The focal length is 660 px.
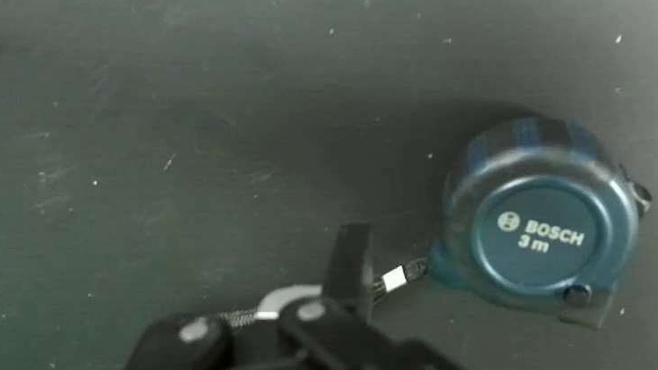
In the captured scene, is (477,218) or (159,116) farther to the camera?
(159,116)

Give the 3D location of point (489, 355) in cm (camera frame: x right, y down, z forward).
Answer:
(6.2, 6.6, 25.0)

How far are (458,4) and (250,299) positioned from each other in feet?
0.444

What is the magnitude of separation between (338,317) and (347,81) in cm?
11.9

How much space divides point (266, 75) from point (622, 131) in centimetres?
12.0

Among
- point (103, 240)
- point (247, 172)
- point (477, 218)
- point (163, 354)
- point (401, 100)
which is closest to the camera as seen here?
point (163, 354)

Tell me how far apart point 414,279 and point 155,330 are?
0.459ft

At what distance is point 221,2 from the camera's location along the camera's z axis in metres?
0.217

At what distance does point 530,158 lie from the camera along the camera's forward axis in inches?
7.15

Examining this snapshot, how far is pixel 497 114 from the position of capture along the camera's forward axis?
21.4 centimetres

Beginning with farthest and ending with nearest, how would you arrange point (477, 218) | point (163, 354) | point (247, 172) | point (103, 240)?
point (103, 240) → point (247, 172) → point (477, 218) → point (163, 354)

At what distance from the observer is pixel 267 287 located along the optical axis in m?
0.256

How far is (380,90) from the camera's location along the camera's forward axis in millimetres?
218

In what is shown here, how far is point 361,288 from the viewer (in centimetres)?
13.0

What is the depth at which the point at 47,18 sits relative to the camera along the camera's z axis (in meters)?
0.230

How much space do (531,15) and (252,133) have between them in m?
0.102

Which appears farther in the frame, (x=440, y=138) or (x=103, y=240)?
(x=103, y=240)

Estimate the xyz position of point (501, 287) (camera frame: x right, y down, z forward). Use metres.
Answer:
(0.054, 0.032, 0.199)

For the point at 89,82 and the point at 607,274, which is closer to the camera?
the point at 607,274

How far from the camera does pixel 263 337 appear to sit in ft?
0.388

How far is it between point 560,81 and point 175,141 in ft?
0.439

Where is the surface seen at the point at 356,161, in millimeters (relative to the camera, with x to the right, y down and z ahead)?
(10, -8, 230)

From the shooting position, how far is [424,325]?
24.9cm
